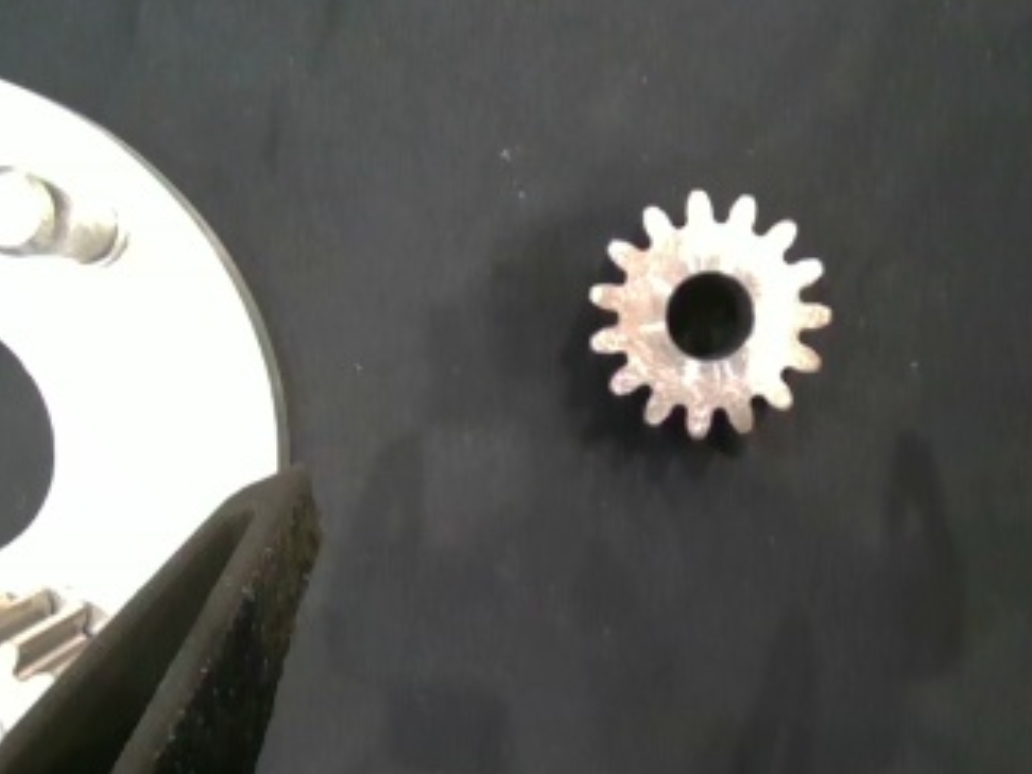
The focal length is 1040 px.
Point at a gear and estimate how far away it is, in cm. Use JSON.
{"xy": [711, 310], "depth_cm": 20.3}
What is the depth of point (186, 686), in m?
0.089
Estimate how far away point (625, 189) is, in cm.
19.9
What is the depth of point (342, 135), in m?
0.196
